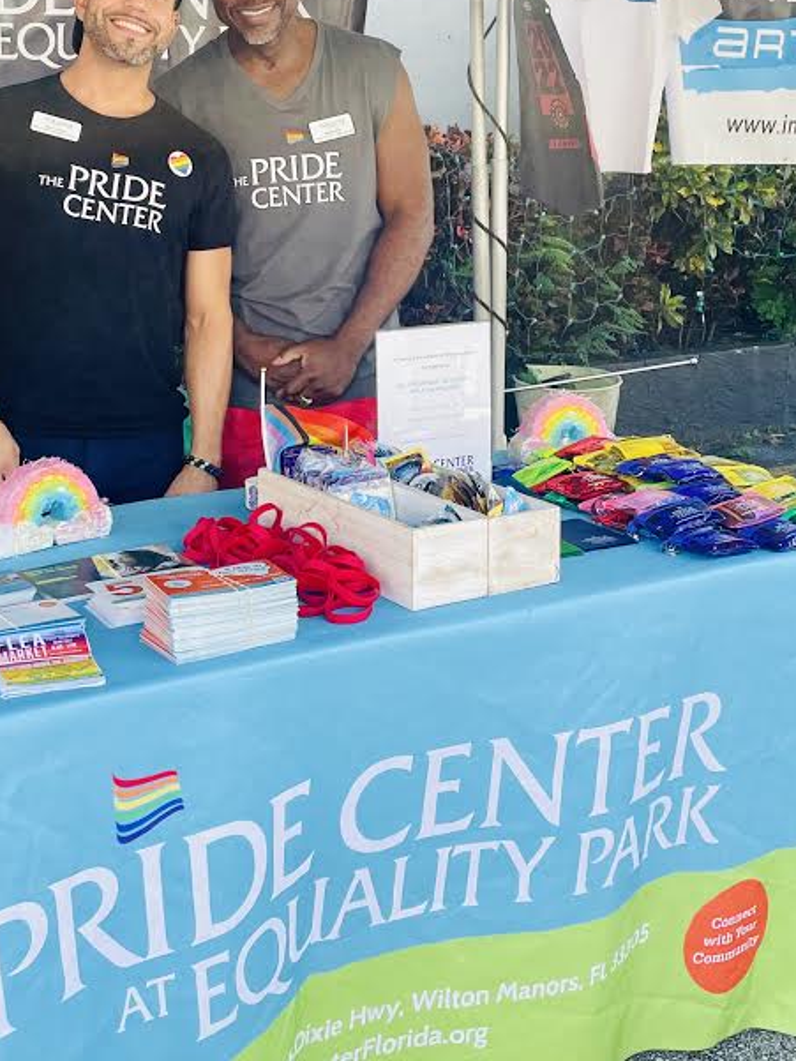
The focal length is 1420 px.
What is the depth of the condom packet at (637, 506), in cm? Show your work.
Edges: (588, 515), (683, 497)
Real size ≈ 16.6 cm
Apparent size = √((683 - 588)² + (515 - 497)²) = 97 px
Distance = focal length · real size / apparent size = 1420 · 16.6 / 97 = 243.0 cm
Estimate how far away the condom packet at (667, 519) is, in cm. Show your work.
Edges: (629, 531), (708, 508)
Real size ≈ 13.5 cm
Apparent size = √((708 - 629)² + (531 - 508)²) = 82 px
Distance = focal length · real size / apparent size = 1420 · 13.5 / 82 = 233.8 cm
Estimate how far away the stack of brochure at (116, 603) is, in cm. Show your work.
Edges: (86, 603), (145, 603)
Real size ≈ 8.7 cm
Apparent size = 145 - 86 = 59 px
Distance = focal length · real size / apparent size = 1420 · 8.7 / 59 = 209.4 cm
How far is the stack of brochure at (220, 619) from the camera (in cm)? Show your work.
Edges: (142, 619), (298, 605)
Real size ≈ 21.1 cm
Apparent size = √((298 - 142)² + (619 - 605)²) = 157 px
Distance = focal length · real size / apparent size = 1420 · 21.1 / 157 = 190.8 cm
